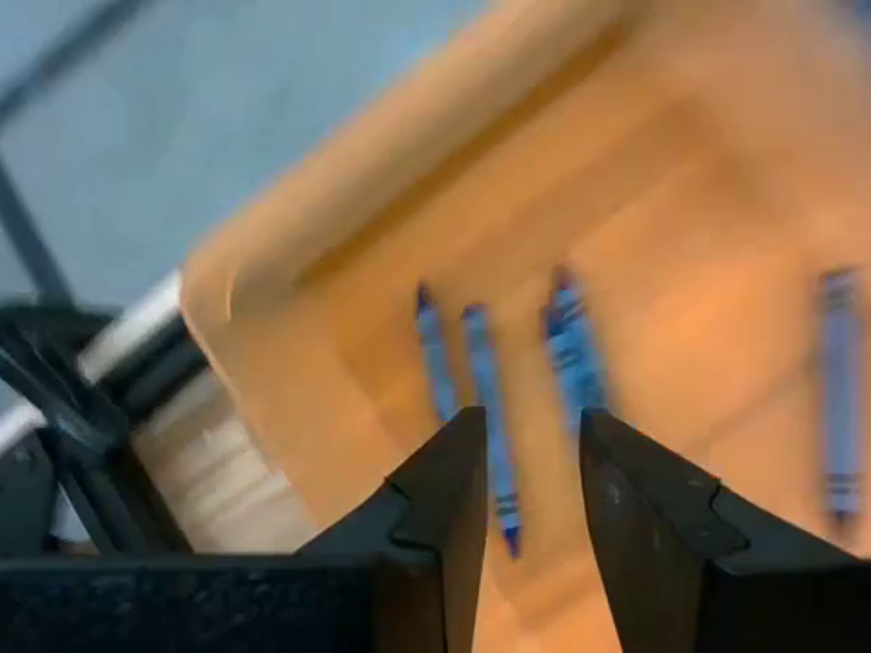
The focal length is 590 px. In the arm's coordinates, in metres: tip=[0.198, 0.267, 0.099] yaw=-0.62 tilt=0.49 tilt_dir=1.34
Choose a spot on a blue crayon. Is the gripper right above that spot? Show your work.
Blue crayon: pixel (479, 343)
Going straight down, the gripper lands at: (570, 414)
Error right in the picture: about -0.032 m
Error up in the picture: about 0.026 m
Picture right, in the arm's axes = (cos(yaw), sin(yaw)) = (cos(-0.62), sin(-0.62)) = (0.814, -0.581)
Picture up, in the arm's axes = (-sin(yaw), cos(yaw)) = (0.581, 0.814)
Move = error right * picture right + error up * picture up = -0.032 * (0.814, -0.581) + 0.026 * (0.581, 0.814) = (-0.011, 0.040) m
New position = tip + move = (0.198, 0.267) + (-0.011, 0.040) = (0.187, 0.307) m
Distance to move = sqrt((-0.011)^2 + 0.040^2) = 0.041 m
Lined up (within 0.02 m)? 0.041 >= 0.02, so no
